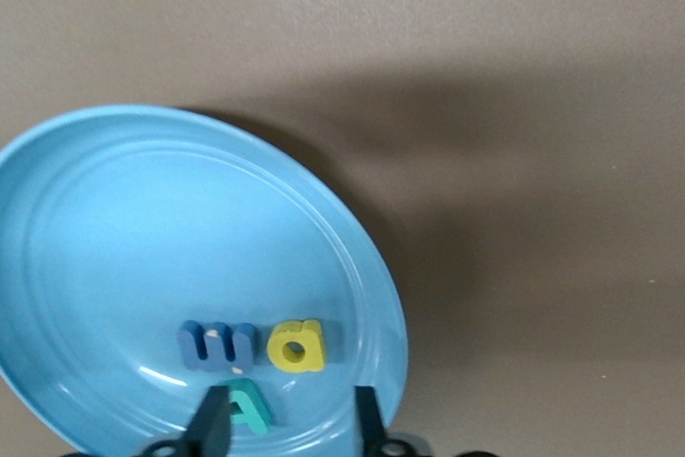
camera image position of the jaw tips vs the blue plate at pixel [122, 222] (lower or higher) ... lower
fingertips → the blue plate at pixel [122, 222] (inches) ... 4
